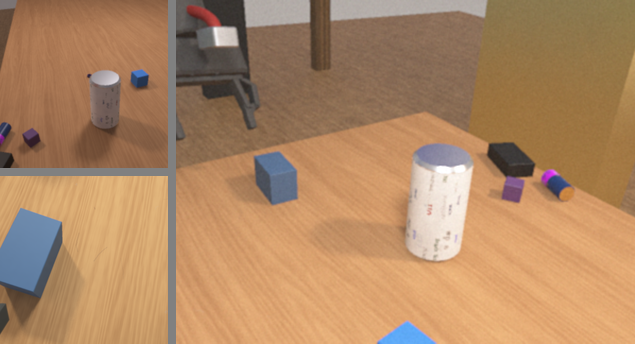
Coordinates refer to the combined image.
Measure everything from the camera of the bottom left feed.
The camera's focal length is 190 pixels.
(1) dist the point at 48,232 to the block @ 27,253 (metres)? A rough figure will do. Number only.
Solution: 0.02
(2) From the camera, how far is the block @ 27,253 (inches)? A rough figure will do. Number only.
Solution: 6
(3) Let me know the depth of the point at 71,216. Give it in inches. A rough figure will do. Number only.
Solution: 8
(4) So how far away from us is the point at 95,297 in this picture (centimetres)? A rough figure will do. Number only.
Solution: 19
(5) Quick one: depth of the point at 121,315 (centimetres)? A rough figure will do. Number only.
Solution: 18
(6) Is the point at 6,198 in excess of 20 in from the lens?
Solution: No.
